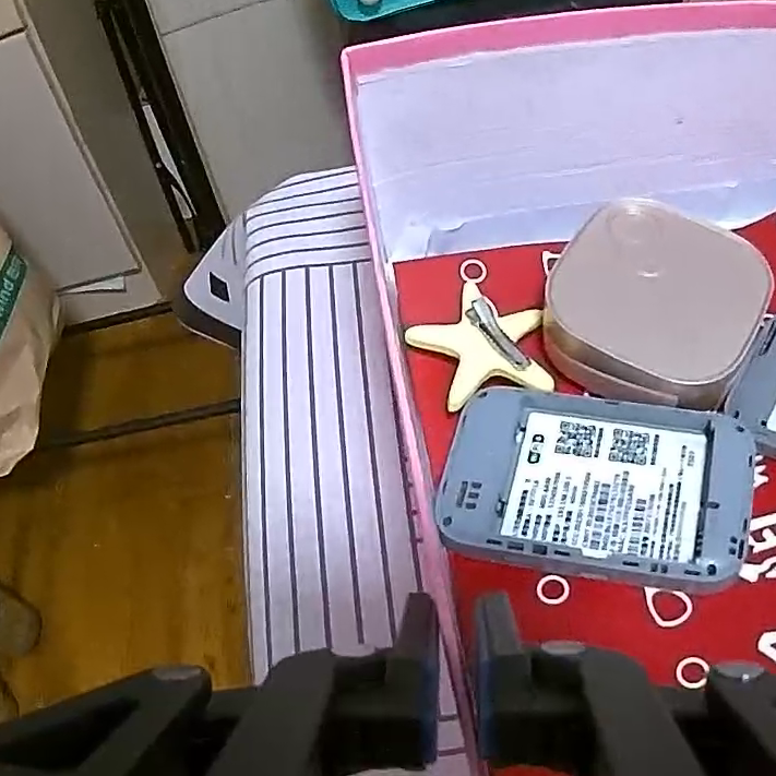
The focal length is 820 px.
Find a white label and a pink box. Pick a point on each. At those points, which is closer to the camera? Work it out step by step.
White label: pixel (605, 489), depth: about 25.5 cm
Pink box: pixel (490, 134), depth: about 29.0 cm
Compare the depths: 25.5 < 29.0
Closer: white label
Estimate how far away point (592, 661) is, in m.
0.10
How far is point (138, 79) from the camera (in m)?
1.12
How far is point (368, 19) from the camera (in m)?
0.75
